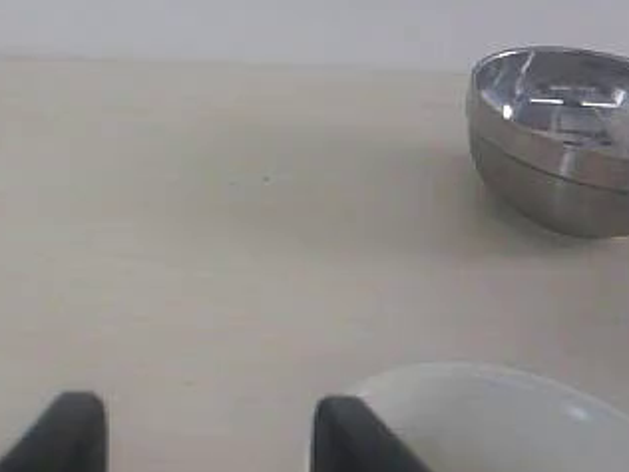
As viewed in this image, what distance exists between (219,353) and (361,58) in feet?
1.14

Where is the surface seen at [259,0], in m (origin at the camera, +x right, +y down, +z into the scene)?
(-0.038, -0.161, 0.673)

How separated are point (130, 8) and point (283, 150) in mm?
167

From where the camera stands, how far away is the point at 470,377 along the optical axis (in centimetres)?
35.0

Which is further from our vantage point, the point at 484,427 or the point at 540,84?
the point at 540,84

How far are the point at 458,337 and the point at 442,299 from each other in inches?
1.17

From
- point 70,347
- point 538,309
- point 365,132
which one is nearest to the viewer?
point 70,347

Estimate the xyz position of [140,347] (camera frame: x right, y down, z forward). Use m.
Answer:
(-0.075, 0.048, 0.419)

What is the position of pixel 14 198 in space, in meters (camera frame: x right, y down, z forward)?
(-0.160, -0.020, 0.512)

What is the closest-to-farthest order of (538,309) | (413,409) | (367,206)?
(413,409), (538,309), (367,206)

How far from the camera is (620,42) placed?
28.49 inches

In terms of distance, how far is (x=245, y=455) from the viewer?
0.37 metres

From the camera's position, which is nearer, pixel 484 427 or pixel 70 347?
pixel 484 427

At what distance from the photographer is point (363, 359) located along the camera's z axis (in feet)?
1.40

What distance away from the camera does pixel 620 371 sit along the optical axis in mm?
440

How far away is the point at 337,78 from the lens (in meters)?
0.70

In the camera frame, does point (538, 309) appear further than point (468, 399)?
Yes

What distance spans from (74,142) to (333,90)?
19.2 centimetres

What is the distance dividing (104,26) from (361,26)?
180 millimetres

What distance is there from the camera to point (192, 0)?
0.67 m

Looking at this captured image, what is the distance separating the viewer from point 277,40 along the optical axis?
694 millimetres

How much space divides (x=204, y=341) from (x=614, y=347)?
0.18m

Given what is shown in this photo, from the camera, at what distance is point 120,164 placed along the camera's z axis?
21.94 inches
